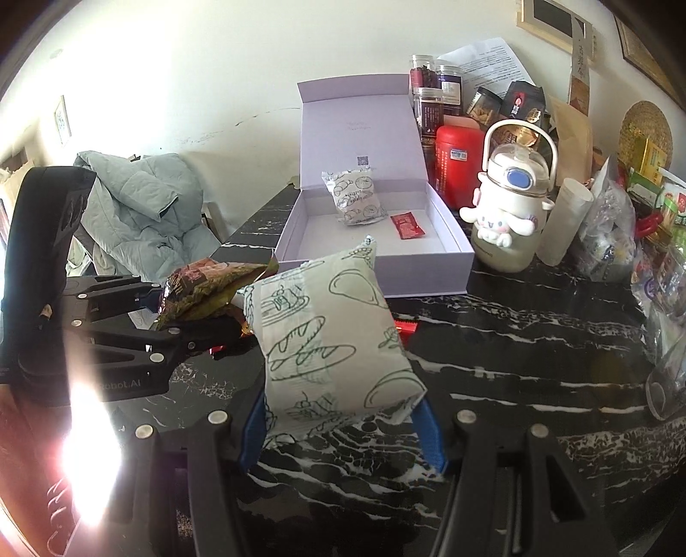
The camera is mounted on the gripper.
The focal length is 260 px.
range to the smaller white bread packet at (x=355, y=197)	0.38 m
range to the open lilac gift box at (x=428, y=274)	0.28 m
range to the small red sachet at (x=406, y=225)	0.40 m
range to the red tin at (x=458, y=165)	0.38 m
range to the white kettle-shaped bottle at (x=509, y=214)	0.24 m
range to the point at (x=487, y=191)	0.26 m
